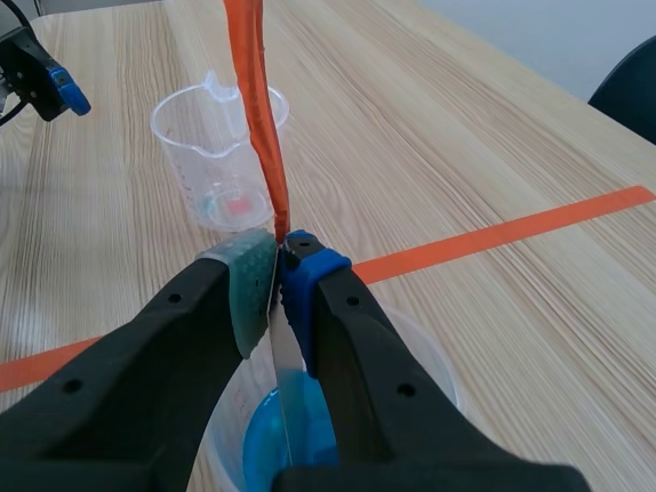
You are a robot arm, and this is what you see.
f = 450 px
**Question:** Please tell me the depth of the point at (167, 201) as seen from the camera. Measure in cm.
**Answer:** Approx. 36.8 centimetres

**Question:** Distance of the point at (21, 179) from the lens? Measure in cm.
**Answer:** Approx. 39.1 centimetres

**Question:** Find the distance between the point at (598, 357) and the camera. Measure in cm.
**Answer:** Approx. 26.6 centimetres

